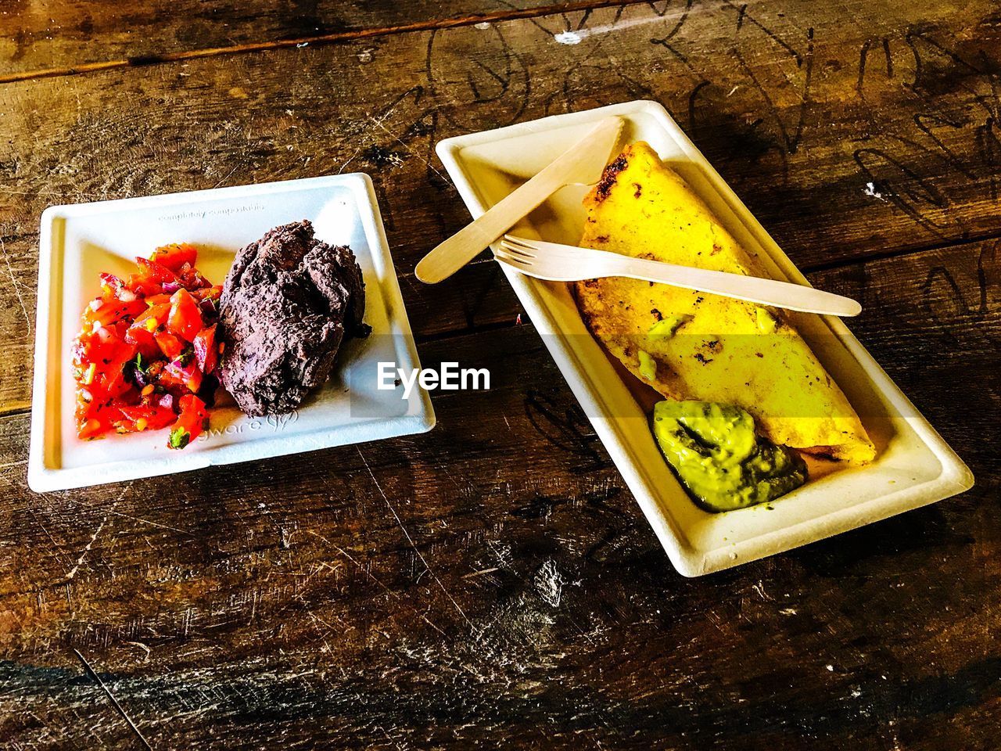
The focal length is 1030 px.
- How long do you think the diced tomato at (148, 350) is (mm)? Answer in JSON.
- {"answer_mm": 82}
- How long do you think the white rectangular tray at (622, 414) is (mm)? Answer in JSON.
- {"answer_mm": 229}
- How long do you think the disposable wooden cutlery at (663, 274) is (mm)? Answer in JSON.
- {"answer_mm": 161}
- the refried black bean, width
[mm] Answer in JSON.
- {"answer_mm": 62}
- Give me the width of the white rectangular tray at (622, 414), please. [mm] Answer in JSON.
- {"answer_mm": 110}
